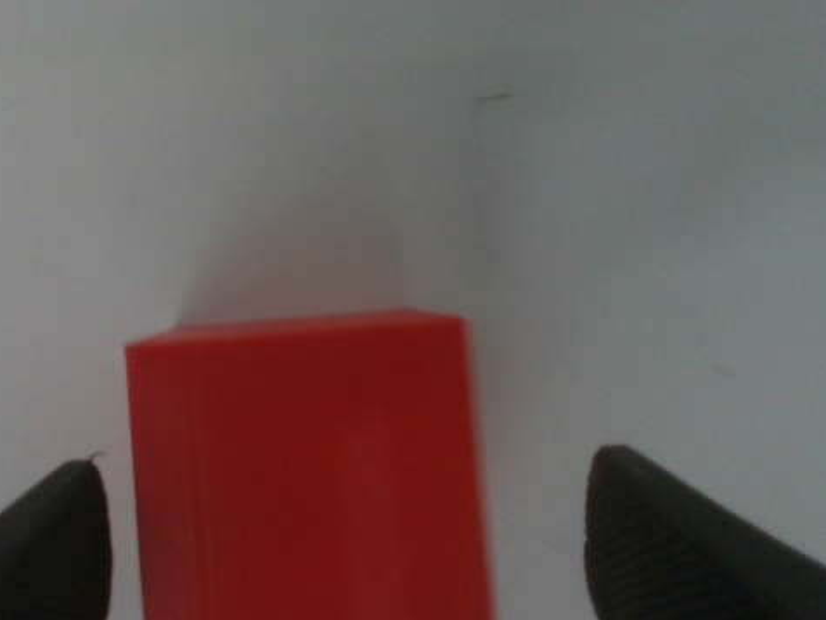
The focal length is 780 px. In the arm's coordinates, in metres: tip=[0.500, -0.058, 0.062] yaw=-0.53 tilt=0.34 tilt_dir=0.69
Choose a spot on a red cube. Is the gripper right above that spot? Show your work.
Red cube: at (305, 466)
Going straight down, the gripper lands at: (333, 490)
Offset right in the picture: about -0.005 m
Offset up in the picture: about 0.004 m
Picture right, in the arm's axes = (cos(yaw), sin(yaw)) = (cos(-0.53), sin(-0.53)) = (0.863, -0.506)
Picture up, in the arm's axes = (-sin(yaw), cos(yaw)) = (0.506, 0.863)
Move = offset right * picture right + offset up * picture up = -0.005 * (0.863, -0.506) + 0.004 * (0.506, 0.863) = (-0.002, 0.006) m
New position = tip + move = (0.500, -0.058) + (-0.002, 0.006) = (0.498, -0.052) m
Distance to move = sqrt((-0.002)^2 + 0.006^2) = 0.006 m
Lined up (within 0.02 m)? 0.006 < 0.02, so yes
